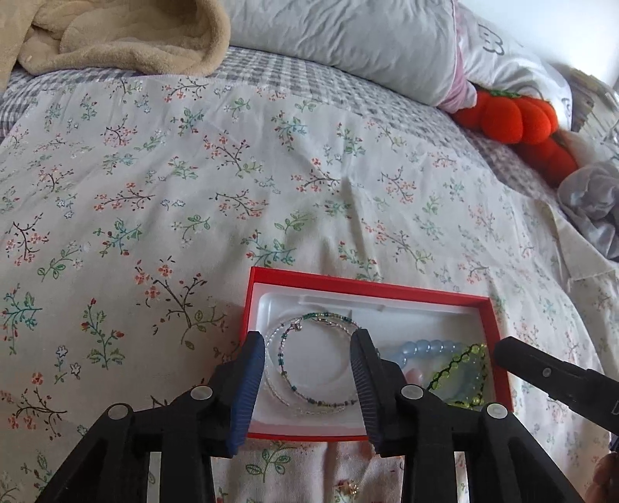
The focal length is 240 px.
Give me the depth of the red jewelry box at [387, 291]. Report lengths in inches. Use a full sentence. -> In camera coordinates, the red jewelry box at [387, 291] has a depth of 6.9 inches.
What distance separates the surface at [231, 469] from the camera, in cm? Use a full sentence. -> Looking through the camera, the surface at [231, 469] is about 13.3 centimeters away.
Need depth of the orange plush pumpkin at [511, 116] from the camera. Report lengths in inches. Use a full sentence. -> The orange plush pumpkin at [511, 116] lies at roughly 20.9 inches from the camera.
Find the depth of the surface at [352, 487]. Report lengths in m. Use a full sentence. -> From the viewpoint of this photo, the surface at [352, 487] is 0.142 meters away.
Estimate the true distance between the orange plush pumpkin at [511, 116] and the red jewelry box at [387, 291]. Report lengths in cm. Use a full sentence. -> The actual distance between the orange plush pumpkin at [511, 116] and the red jewelry box at [387, 291] is close to 71.5 centimeters.
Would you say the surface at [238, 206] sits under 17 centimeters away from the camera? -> no
